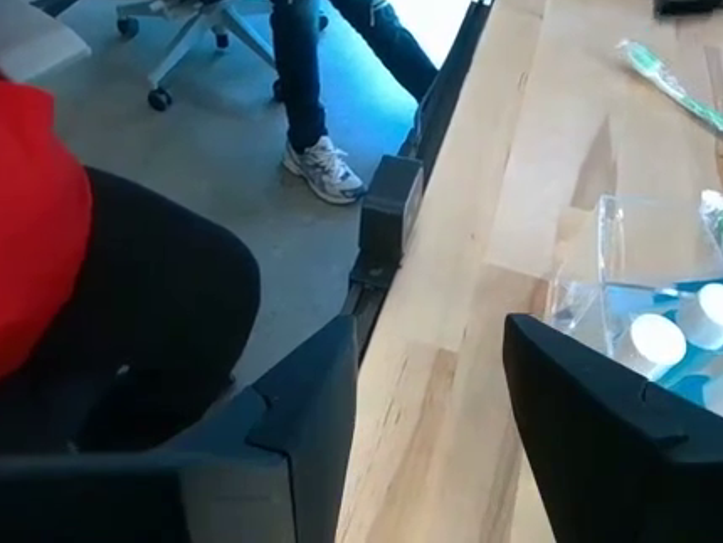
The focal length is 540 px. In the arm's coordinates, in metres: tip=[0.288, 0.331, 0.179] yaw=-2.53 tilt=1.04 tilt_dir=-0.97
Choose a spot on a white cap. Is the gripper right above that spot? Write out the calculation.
White cap: pixel (715, 313)
Where the gripper would land: (398, 526)
Offset right in the picture ≈ 0.132 m
Offset up in the picture ≈ 0.065 m
Picture right, in the arm's axes = (cos(yaw), sin(yaw)) = (cos(-2.53), sin(-2.53)) = (-0.819, -0.574)
Picture up, in the arm's axes = (-sin(yaw), cos(yaw)) = (0.574, -0.819)
Move = offset right × picture right + offset up × picture up = 0.132 × (-0.819, -0.574) + 0.065 × (0.574, -0.819) = (-0.071, -0.129) m
New position = tip + move = (0.288, 0.331) + (-0.071, -0.129) = (0.217, 0.202) m
Length of the move = √((-0.071)² + (-0.129)²) = 0.147 m
Lined up (within 0.02 m)? 0.147 ≥ 0.02, so no
